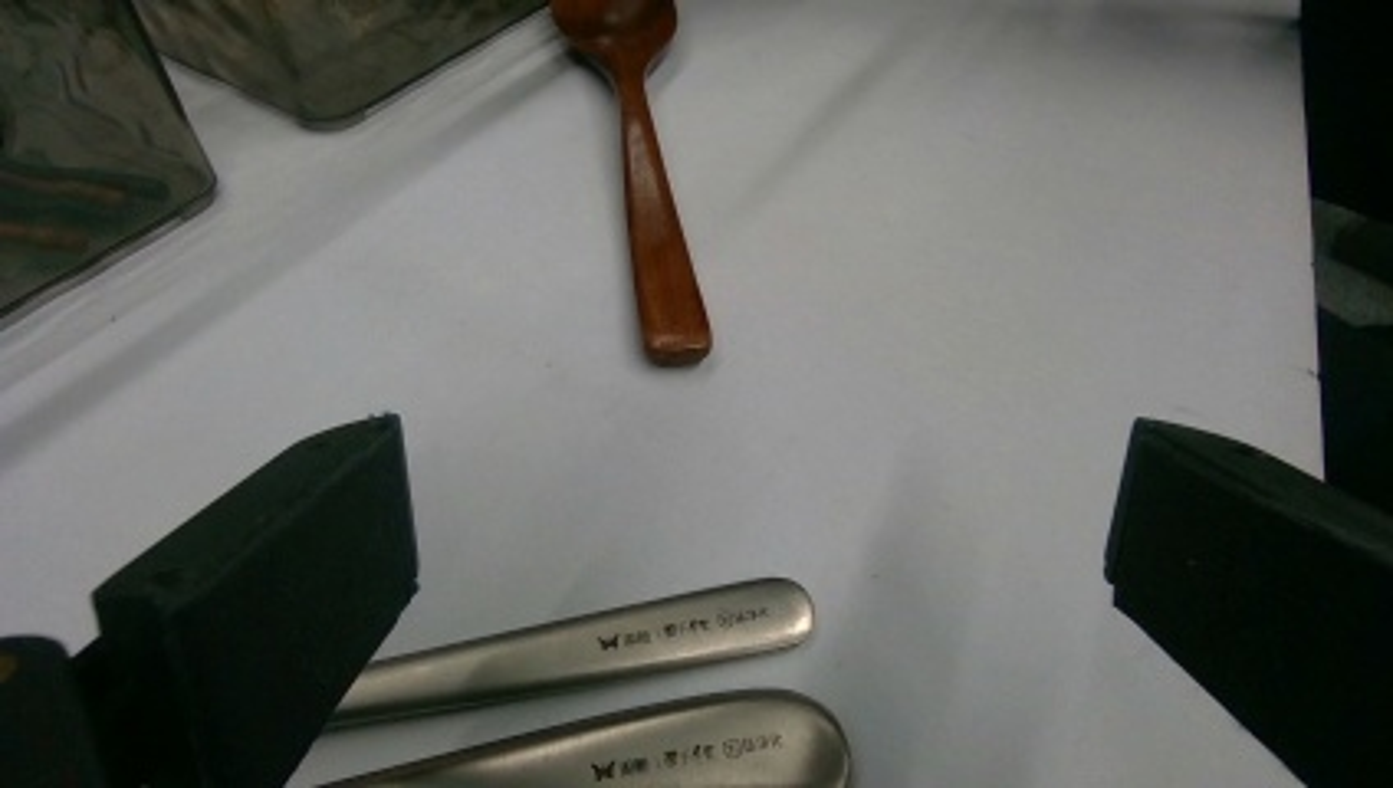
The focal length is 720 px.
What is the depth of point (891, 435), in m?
0.157
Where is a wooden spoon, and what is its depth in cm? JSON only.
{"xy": [632, 37], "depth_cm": 22.7}
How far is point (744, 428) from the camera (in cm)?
15.4
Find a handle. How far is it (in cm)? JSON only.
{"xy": [740, 618], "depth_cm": 12.5}
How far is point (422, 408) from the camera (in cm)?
14.7
